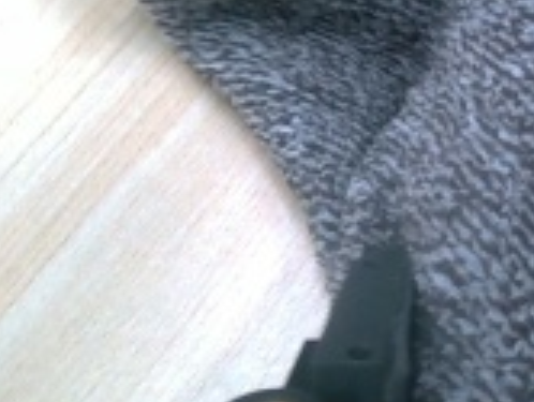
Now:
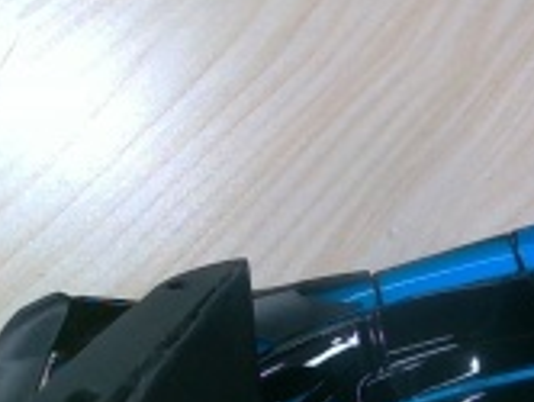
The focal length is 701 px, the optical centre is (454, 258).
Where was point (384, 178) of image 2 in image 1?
out of view
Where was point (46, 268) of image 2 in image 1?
out of view
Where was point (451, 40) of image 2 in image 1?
out of view
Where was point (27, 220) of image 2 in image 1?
out of view
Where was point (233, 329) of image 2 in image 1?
on the gripper
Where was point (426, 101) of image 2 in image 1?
out of view
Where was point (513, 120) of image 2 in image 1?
out of view
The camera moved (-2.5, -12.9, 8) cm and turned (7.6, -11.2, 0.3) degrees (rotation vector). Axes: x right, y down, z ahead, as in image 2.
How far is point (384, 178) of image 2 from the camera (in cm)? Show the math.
Same point in image 1: out of view, so can't triangulate
Estimated depth ≈ 16.2 cm
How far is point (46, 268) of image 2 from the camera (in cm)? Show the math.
Same point in image 1: out of view, so can't triangulate
Estimated depth ≈ 15.5 cm
